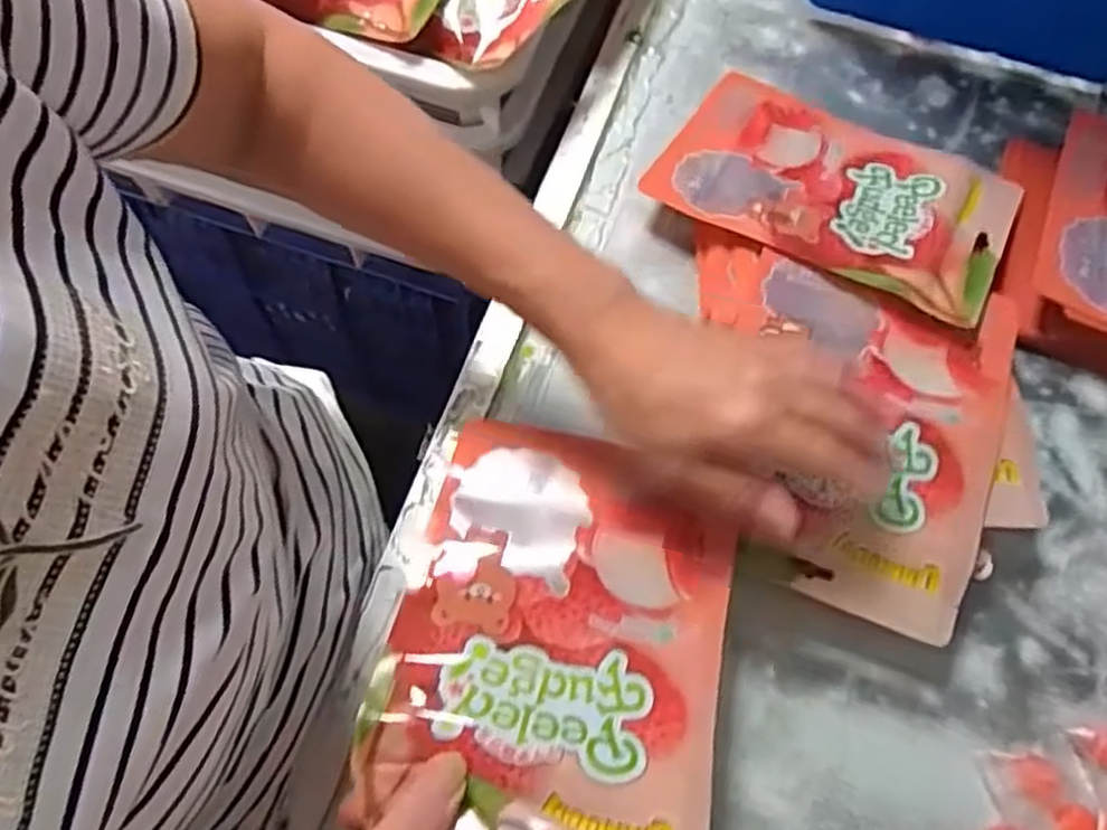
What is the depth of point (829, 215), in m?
0.522
